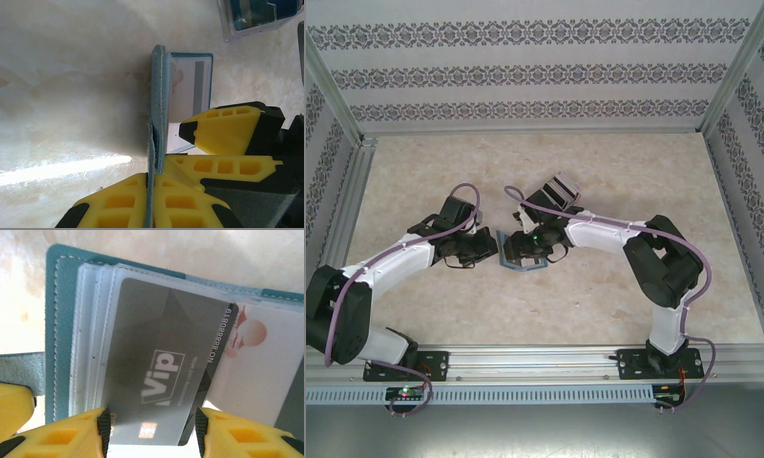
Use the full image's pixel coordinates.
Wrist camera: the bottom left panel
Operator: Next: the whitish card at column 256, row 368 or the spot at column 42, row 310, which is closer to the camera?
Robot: The whitish card at column 256, row 368.
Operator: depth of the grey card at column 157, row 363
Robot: Roughly 0.085 m.
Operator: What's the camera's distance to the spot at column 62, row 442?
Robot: Roughly 0.072 m.
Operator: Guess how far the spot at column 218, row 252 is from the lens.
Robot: Roughly 0.099 m.
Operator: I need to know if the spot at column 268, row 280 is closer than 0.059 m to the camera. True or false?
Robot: False.
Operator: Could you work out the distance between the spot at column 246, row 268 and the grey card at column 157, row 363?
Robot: Roughly 0.066 m.
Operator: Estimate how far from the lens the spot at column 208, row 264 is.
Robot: Roughly 0.103 m.
